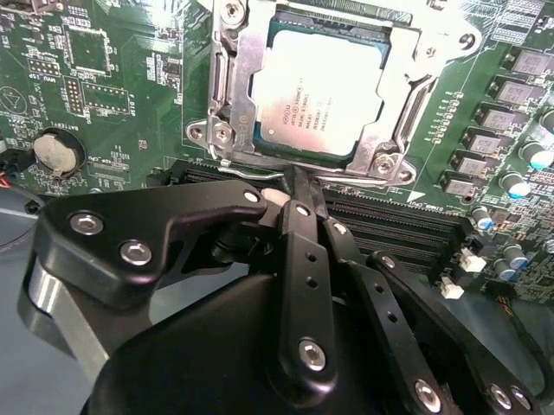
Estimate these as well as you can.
When you look at this picture and think about how far things are from the camera, which would you say is nearer, the spot at x=452, y=244 or the spot at x=54, y=310? spot at x=54, y=310
Who is nearer to the camera, the spot at x=81, y=273 or the spot at x=41, y=344? spot at x=81, y=273
From this vantage point, how far off is the spot at x=196, y=350 (centimetres)? Leave out the unit. 6.2
Do you think the spot at x=360, y=132 or the spot at x=420, y=303 is closer to the camera? spot at x=420, y=303
How far is the spot at x=81, y=273 from the spot at x=452, y=244 (centimetres)? Leave out the unit. 15.7
Distance, the spot at x=360, y=132 to the spot at x=196, y=350 (centimetres)? Leave out the unit. 10.6
